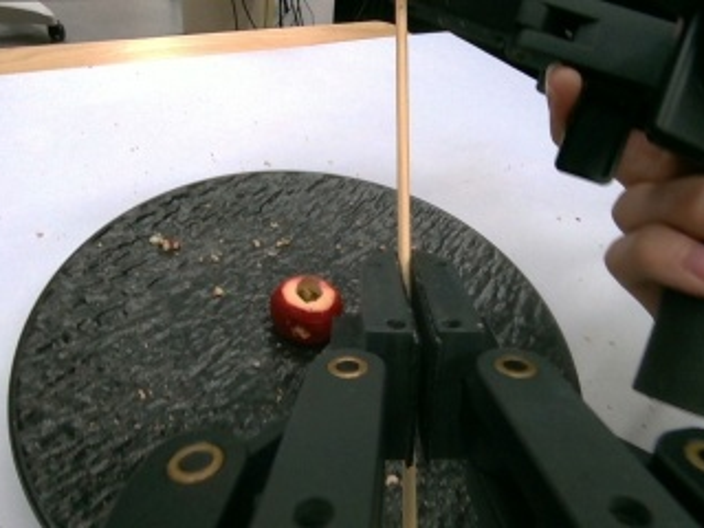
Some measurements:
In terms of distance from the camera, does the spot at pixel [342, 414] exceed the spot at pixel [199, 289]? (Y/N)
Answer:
N
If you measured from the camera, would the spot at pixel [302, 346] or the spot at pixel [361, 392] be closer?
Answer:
Between the spot at pixel [302, 346] and the spot at pixel [361, 392], the lens is nearest to the spot at pixel [361, 392].
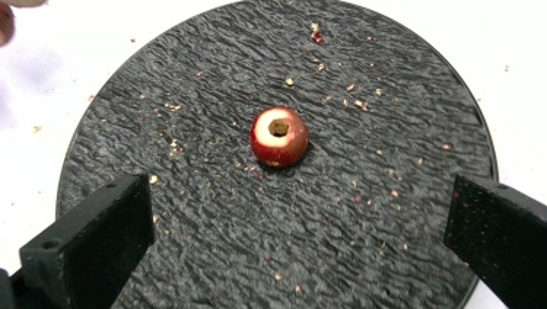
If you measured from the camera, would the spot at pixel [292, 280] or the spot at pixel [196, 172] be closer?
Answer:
Between the spot at pixel [292, 280] and the spot at pixel [196, 172], the lens is nearest to the spot at pixel [292, 280].
